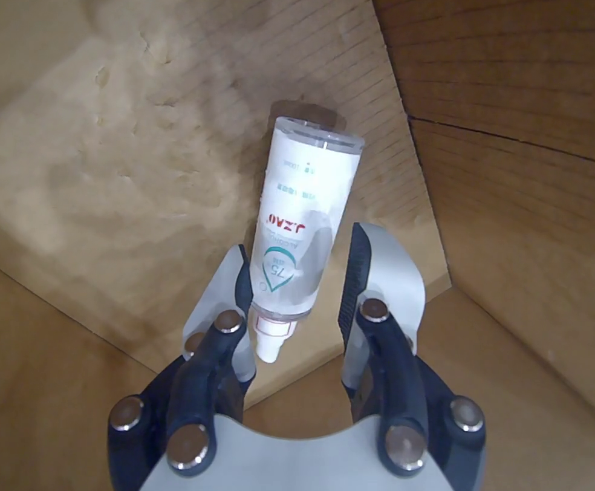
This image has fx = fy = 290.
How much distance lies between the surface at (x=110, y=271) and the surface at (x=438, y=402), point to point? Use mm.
162 millimeters.

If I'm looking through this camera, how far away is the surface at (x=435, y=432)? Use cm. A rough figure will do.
6 centimeters.

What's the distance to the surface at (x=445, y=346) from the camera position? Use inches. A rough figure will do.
9 inches.

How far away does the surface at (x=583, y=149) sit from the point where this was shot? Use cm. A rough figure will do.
7 centimeters.

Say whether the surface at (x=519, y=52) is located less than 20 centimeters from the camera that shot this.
Yes.

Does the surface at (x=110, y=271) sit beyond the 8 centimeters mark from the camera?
Yes.

